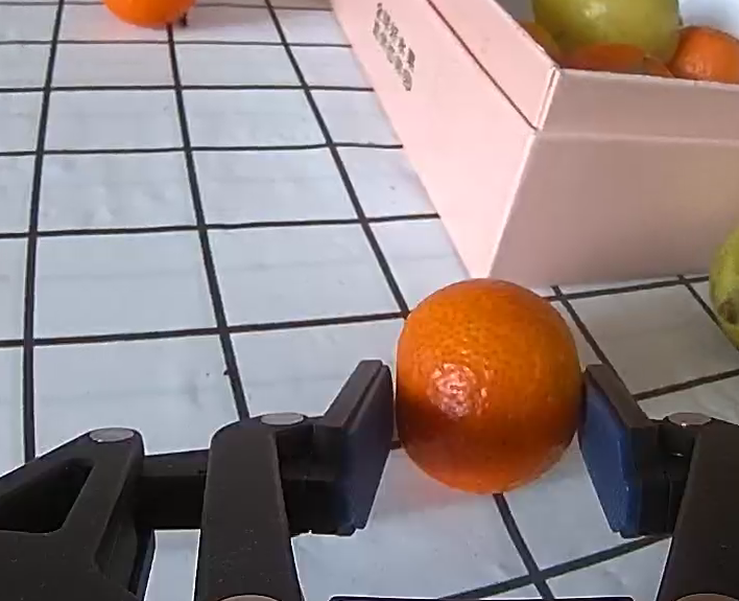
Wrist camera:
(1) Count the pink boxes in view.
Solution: There is one pink box.
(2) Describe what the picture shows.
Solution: A black gripper holds an orange citrus fruit above a white surface with a black grid pattern, near a pink box containing fruit, with more fruit lying outside the box.
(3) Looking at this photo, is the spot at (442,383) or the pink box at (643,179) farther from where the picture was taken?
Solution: the pink box at (643,179)
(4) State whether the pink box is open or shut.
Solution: Open at the top
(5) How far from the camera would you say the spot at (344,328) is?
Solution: approx. 196 mm
